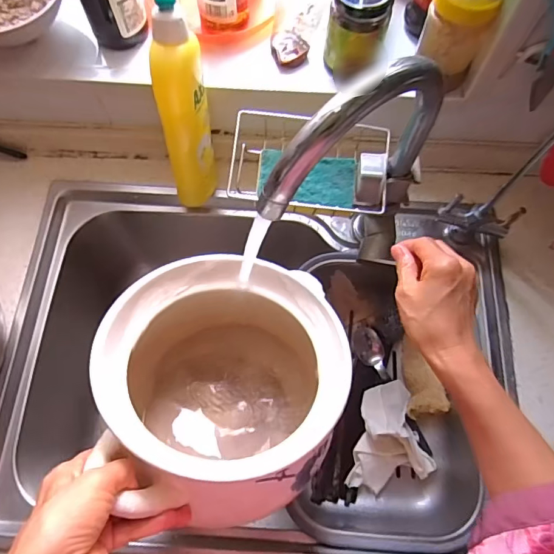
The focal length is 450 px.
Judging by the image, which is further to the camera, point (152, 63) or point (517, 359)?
point (517, 359)

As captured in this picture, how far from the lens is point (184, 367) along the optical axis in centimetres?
50.5

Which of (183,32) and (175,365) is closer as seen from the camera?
(183,32)

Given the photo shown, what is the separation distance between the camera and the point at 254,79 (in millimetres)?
545

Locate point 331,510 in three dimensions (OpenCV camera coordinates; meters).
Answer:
(0.070, 0.301, 0.578)

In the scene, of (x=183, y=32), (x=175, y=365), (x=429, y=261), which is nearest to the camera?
(x=429, y=261)

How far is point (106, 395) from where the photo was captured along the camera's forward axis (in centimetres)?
33.7

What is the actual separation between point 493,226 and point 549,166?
95 millimetres

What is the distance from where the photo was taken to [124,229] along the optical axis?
2.306ft

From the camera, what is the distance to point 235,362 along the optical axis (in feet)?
1.70

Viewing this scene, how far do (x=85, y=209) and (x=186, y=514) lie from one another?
1.472 ft

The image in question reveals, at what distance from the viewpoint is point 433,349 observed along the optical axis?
380mm

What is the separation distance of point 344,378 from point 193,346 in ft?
0.69

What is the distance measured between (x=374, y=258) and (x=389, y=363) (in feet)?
0.61

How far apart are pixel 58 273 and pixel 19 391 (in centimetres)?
15.8

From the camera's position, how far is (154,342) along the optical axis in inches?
19.94

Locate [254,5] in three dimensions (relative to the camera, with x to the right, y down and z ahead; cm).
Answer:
(-3.1, -36.7, 60.7)

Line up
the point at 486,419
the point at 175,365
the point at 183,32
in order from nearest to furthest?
1. the point at 486,419
2. the point at 183,32
3. the point at 175,365

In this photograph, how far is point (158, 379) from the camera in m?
0.49

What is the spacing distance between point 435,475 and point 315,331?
1.049ft

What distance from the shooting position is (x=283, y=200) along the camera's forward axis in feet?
1.07

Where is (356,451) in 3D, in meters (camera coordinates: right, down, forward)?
(0.104, 0.228, 0.587)

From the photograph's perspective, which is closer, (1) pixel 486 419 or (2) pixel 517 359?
(1) pixel 486 419
